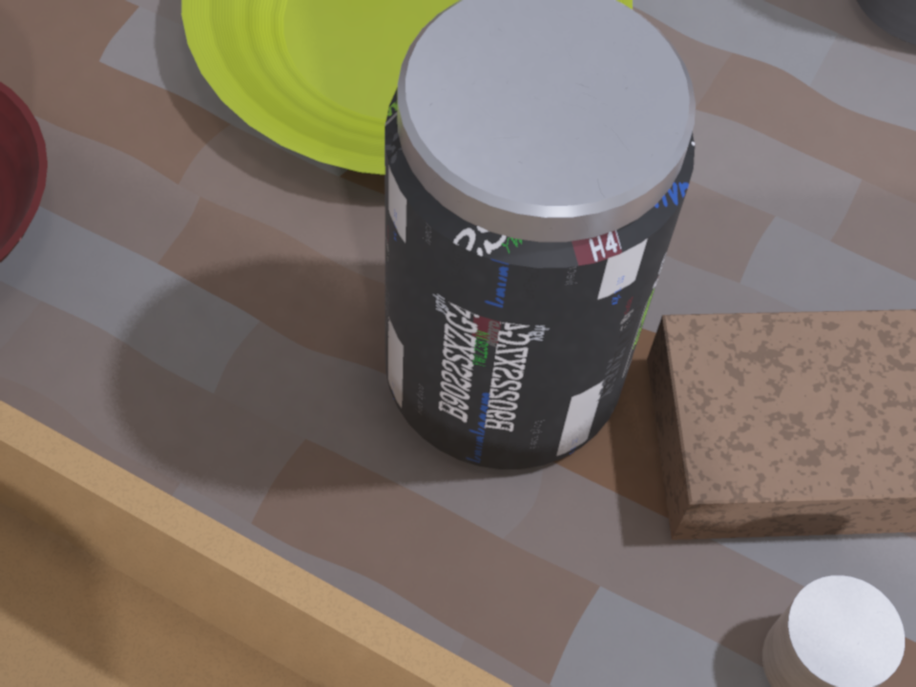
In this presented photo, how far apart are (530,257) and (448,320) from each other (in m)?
0.046

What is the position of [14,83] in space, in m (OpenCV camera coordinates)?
(-0.176, -0.103, 0.541)

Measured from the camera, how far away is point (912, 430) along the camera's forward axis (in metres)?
0.446

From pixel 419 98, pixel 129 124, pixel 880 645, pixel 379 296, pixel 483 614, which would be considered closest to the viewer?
pixel 419 98

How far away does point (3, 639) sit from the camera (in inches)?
16.89

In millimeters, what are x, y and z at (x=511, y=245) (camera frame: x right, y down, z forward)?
(14, -25, 350)

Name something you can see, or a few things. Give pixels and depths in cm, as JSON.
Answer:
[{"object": "cylinder", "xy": [835, 637], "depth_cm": 41.0}]

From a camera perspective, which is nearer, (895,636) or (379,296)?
(895,636)

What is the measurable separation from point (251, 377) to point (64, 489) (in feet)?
0.336

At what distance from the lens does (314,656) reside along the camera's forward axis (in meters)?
0.399

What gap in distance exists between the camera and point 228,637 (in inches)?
17.03

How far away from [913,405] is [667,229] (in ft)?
0.447

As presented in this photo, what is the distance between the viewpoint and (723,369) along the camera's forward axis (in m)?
0.454

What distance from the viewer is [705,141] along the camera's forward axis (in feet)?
1.779

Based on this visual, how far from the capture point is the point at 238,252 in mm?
507

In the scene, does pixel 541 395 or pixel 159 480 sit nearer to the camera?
pixel 541 395

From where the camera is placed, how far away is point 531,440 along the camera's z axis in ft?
1.453

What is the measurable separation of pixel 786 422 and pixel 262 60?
0.249 metres
